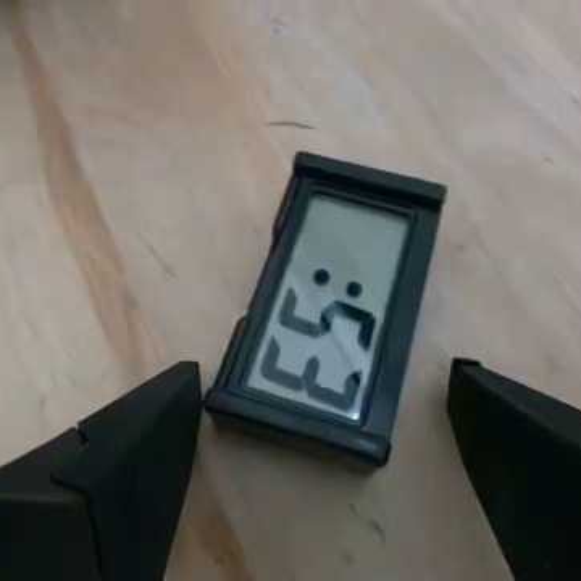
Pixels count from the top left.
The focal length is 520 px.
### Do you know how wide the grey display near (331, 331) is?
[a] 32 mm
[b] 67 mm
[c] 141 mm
[a] 32 mm

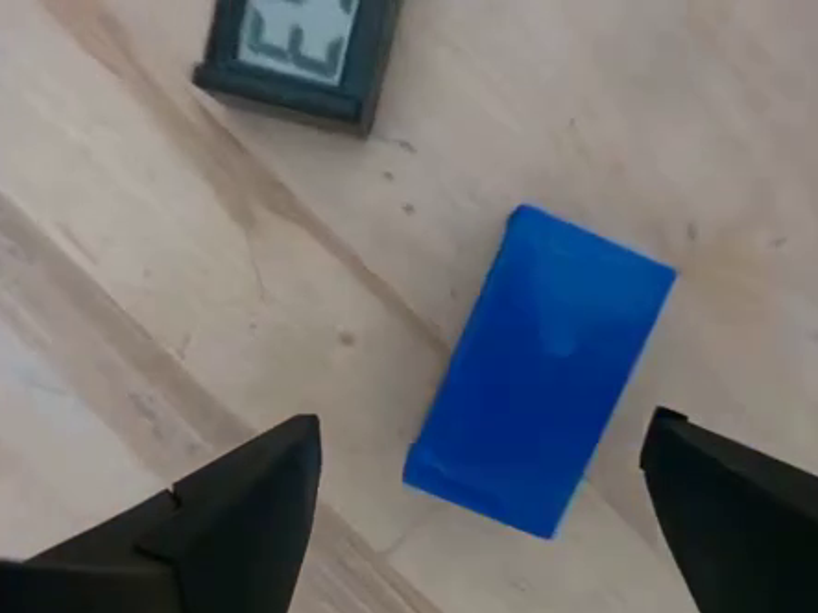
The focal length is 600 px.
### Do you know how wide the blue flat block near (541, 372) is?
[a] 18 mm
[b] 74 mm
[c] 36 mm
[c] 36 mm

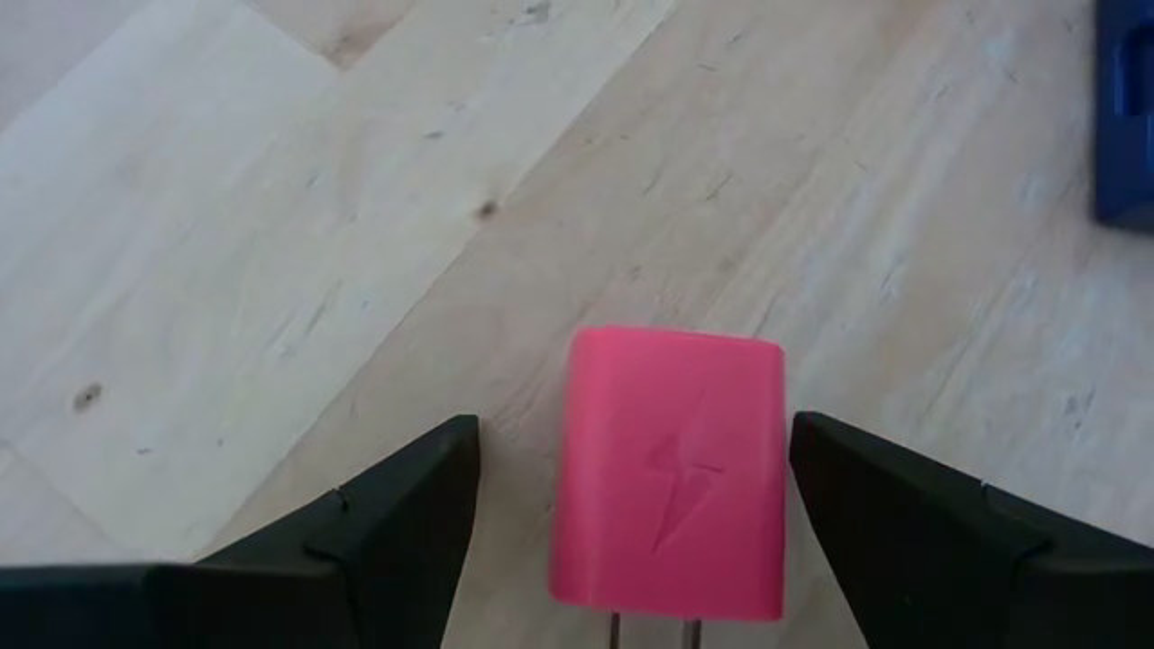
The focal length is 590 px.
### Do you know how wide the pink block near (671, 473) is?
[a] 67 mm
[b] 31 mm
[b] 31 mm

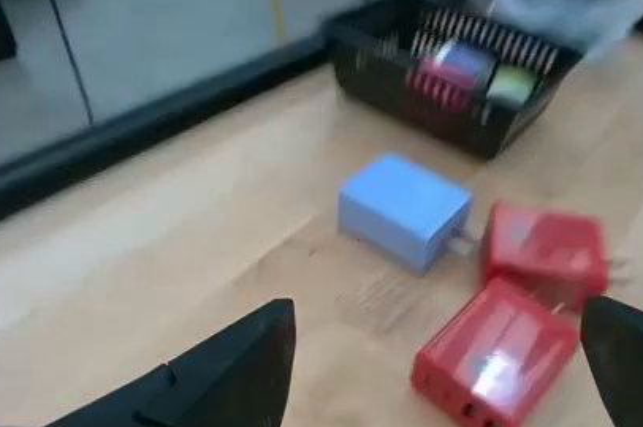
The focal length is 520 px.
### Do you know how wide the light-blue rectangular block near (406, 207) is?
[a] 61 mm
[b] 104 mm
[a] 61 mm

